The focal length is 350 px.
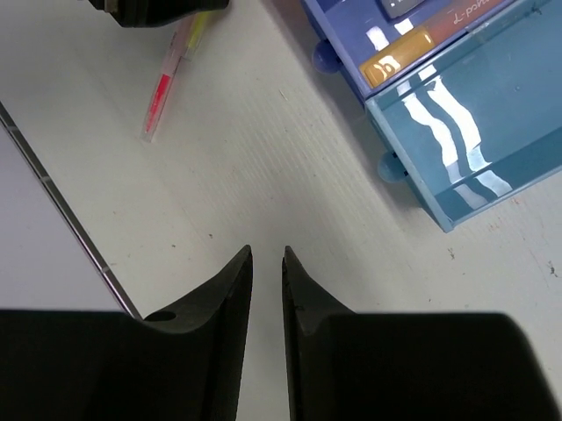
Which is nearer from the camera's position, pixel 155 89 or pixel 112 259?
pixel 155 89

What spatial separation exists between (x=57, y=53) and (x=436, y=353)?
34.8cm

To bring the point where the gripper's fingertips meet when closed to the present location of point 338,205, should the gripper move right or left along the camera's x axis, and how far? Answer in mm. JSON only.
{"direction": "right", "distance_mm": 47}

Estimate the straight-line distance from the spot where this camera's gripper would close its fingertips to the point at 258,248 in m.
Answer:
0.12

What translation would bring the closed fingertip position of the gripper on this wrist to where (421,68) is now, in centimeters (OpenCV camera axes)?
(7.1, -8.4, 0.8)

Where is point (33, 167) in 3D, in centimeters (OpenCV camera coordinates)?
(-22.0, -4.3, 30.2)

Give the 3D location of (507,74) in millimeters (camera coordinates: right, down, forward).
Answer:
(138, -86, 206)

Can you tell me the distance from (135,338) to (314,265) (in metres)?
0.23

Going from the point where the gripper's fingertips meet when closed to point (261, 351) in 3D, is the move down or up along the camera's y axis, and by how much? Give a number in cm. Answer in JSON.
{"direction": "down", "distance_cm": 9.5}

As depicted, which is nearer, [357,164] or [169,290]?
[357,164]

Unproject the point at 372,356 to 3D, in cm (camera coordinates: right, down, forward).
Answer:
(0.8, 1.3, 3.2)

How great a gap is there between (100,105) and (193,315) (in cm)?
26.2

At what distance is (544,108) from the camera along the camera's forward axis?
0.20 m

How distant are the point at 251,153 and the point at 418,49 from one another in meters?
0.13

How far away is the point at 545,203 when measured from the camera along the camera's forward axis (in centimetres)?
21.7

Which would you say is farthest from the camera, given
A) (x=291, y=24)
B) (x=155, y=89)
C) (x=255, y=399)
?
(x=255, y=399)

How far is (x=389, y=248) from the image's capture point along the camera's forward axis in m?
0.24

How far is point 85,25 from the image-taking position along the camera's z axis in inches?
10.56

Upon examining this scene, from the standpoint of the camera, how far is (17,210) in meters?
0.31

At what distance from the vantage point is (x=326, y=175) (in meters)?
0.25

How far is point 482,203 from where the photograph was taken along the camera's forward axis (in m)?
0.17

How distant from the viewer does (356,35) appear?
0.22 meters

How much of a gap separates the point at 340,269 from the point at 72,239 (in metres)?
0.23

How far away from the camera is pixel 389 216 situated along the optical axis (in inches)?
9.47

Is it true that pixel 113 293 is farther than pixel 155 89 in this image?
Yes

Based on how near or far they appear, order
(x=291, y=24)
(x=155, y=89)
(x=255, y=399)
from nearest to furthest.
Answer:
(x=291, y=24)
(x=155, y=89)
(x=255, y=399)

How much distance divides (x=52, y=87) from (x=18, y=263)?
0.17 metres
